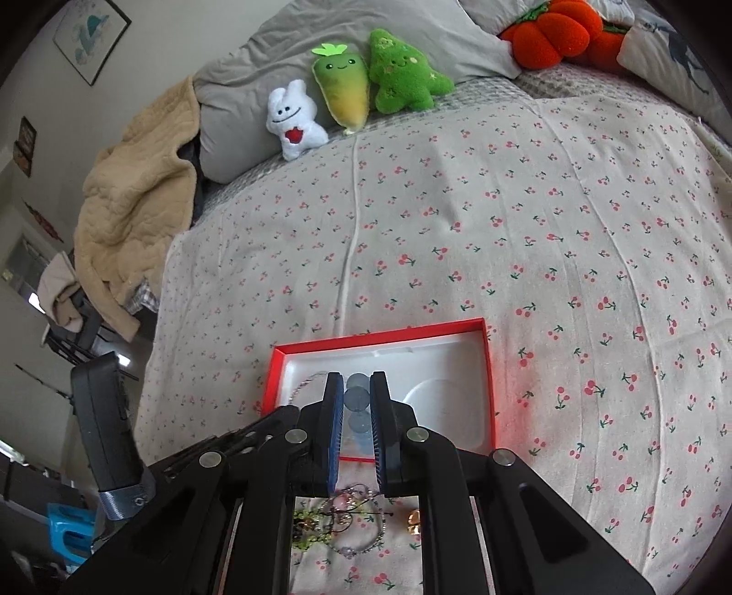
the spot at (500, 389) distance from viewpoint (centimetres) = 19.6
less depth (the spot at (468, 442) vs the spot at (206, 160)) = spot at (468, 442)
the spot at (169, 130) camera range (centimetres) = 67.6
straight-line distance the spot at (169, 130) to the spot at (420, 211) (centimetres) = 97.3
